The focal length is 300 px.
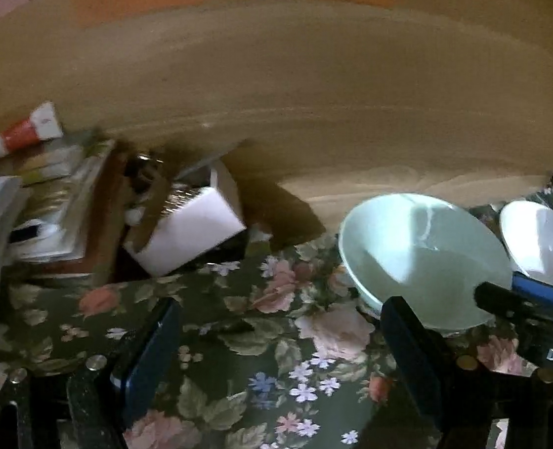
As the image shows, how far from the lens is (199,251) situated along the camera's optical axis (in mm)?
181

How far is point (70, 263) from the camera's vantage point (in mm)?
127

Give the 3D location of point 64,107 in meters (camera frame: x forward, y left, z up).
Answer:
(0.169, 0.156, 0.084)

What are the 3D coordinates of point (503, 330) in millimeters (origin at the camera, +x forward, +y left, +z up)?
(197, -198, -94)

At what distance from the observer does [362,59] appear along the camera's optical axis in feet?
0.593

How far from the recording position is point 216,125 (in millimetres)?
206

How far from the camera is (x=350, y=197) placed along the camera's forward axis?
10.73 inches

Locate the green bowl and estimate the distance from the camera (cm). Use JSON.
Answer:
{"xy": [421, 258], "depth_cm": 25.6}

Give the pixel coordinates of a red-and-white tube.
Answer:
(25, 134)

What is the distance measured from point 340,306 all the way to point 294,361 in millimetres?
62

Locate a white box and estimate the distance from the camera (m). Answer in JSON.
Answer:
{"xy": [189, 228], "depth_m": 0.171}

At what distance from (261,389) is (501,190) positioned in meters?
0.345

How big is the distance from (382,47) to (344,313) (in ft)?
0.656

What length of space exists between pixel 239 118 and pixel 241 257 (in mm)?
98

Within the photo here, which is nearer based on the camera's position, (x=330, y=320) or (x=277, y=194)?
(x=330, y=320)

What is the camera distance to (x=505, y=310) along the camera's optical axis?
14.9cm

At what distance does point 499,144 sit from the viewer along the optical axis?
0.810 feet

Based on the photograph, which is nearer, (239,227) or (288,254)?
(239,227)

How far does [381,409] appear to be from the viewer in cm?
16.8
